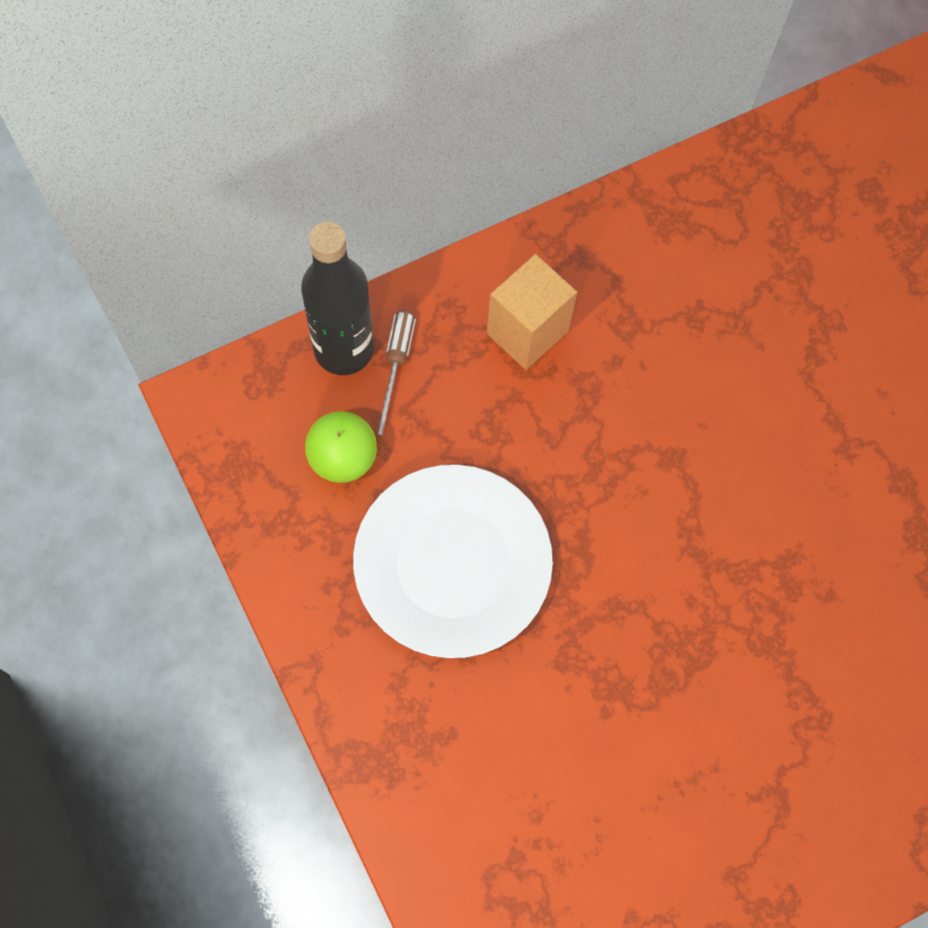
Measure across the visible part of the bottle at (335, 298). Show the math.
Real size ≈ 5.9 cm
Edges: (303, 302), (369, 294)
Size in the image = √((369 - 303)² + (302 - 294)²) = 66 px
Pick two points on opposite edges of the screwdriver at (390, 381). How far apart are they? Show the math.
Real size ≈ 13.0 cm
Edges: (379, 435), (406, 310)
Size in the image = √((406 - 379)² + (435 - 310)²) = 128 px
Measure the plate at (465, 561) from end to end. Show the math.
Real size ≈ 18.4 cm
Edges: (354, 561), (551, 561)
Size in the image = 551 - 354 = 197 px
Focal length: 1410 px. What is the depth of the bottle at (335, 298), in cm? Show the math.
Distance from the camera = focal length · real size / size in the image = 1410 · 5.9 / 66 = 126.0 cm
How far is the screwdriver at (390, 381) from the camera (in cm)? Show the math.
Distance from the camera = focal length · real size / size in the image = 1410 · 13.0 / 128 = 143.2 cm
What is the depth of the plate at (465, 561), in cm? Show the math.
Distance from the camera = focal length · real size / size in the image = 1410 · 18.4 / 197 = 131.7 cm
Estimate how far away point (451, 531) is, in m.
1.336
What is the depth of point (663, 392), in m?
1.390
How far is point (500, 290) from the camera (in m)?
1.319
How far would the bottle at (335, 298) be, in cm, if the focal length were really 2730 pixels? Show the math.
Distance from the camera = focal length · real size / size in the image = 2730 · 5.9 / 66 = 244.0 cm
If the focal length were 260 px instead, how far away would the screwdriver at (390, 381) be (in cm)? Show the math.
Distance from the camera = focal length · real size / size in the image = 260 · 13.0 / 128 = 26.4 cm
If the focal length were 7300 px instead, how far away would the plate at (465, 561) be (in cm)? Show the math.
Distance from the camera = focal length · real size / size in the image = 7300 · 18.4 / 197 = 681.8 cm
